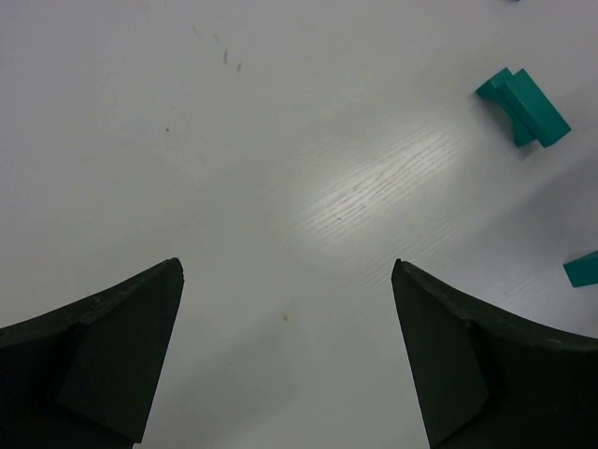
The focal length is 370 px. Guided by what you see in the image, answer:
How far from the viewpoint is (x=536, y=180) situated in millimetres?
374

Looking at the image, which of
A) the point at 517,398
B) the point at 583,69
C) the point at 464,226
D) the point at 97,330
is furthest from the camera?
the point at 583,69

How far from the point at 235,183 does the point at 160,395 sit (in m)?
0.203

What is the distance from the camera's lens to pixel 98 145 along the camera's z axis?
1.129 feet

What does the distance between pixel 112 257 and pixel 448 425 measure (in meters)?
0.320

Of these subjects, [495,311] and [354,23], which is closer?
[495,311]

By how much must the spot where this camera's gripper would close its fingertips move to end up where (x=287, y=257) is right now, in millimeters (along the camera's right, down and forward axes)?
(-8, 12, 197)

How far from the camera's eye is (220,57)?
0.363m

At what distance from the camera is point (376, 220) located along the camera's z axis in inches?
14.04

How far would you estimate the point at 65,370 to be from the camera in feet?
0.253

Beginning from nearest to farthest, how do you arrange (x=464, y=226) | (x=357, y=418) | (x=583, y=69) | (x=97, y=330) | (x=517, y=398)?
1. (x=517, y=398)
2. (x=97, y=330)
3. (x=357, y=418)
4. (x=464, y=226)
5. (x=583, y=69)

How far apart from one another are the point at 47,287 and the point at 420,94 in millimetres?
403

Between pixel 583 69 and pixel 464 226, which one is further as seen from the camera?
pixel 583 69

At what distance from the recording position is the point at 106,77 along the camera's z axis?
352 mm

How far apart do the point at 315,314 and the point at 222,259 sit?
100 millimetres

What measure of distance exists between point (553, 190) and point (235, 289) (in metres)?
0.337

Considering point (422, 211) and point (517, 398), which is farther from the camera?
point (422, 211)

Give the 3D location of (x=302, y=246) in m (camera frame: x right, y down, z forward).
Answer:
(0.000, 0.020, 0.348)

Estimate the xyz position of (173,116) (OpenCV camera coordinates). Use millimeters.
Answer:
(-125, -105, 352)

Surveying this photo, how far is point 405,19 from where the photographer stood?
38.3 centimetres

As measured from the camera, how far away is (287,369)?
33.5cm

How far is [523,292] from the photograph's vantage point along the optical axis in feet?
1.183

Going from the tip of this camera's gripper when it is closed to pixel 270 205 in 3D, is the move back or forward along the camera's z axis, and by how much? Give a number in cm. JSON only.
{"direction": "forward", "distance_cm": 20.1}

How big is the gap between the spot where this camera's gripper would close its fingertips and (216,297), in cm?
20.7

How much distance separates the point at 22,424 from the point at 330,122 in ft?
1.106

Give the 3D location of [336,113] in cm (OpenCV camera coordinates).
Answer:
(3.4, -11.1, 36.6)

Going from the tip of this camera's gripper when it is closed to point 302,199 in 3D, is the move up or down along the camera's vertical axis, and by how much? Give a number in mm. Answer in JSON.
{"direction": "up", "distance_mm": 43}
